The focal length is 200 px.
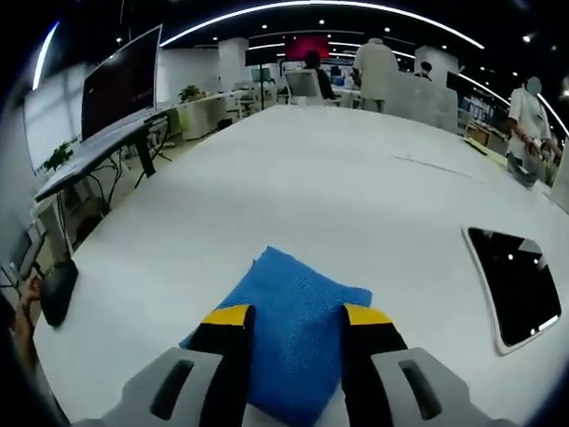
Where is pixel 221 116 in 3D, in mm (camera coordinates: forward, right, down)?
(3681, -1358, -2075)

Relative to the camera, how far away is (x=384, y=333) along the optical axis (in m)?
0.071

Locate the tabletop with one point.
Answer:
(308,187)

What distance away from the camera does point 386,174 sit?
279mm

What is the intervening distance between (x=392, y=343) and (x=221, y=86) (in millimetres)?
6384

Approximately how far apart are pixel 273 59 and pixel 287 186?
12.349 ft

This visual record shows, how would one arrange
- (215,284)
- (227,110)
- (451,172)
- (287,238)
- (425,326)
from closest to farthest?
(425,326)
(215,284)
(287,238)
(451,172)
(227,110)

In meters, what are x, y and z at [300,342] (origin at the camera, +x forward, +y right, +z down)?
(0.104, 0.009, 0.081)

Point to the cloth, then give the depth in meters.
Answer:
(290, 341), 0.105 meters

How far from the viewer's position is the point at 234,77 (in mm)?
4588

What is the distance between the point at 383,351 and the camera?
2.30 inches

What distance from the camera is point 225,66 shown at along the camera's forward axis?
443.6 centimetres

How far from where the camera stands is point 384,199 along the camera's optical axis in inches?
8.93

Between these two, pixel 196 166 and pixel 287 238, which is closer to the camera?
pixel 287 238

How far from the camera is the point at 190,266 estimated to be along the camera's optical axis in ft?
0.541

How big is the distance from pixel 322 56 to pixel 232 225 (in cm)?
282.8

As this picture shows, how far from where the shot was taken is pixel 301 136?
1.426 feet

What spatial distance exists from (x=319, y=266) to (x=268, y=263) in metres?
0.043

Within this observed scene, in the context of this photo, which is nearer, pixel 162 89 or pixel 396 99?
pixel 396 99
